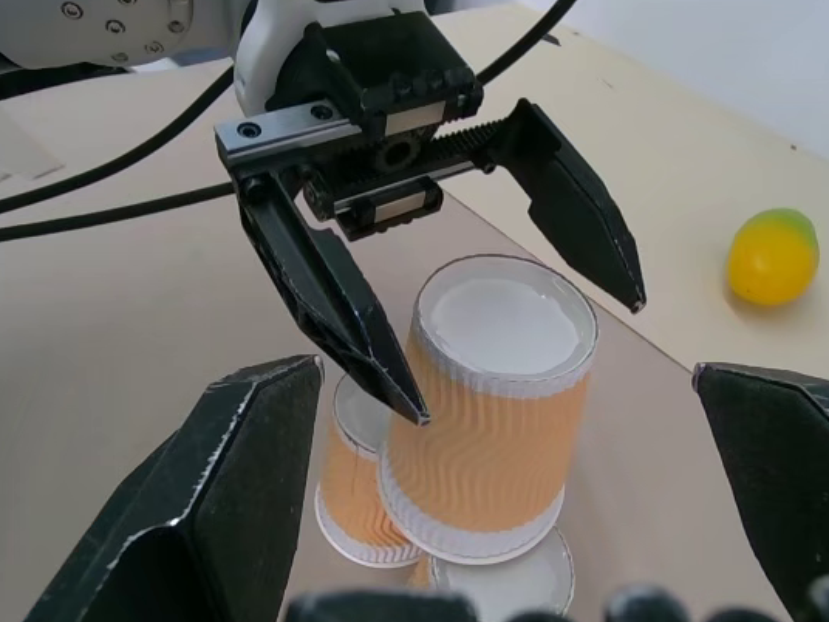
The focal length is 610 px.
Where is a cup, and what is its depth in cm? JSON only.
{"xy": [503, 333], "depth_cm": 17.2}
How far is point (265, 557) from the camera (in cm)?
7.4
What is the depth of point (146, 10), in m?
0.198
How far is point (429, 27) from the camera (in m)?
0.166
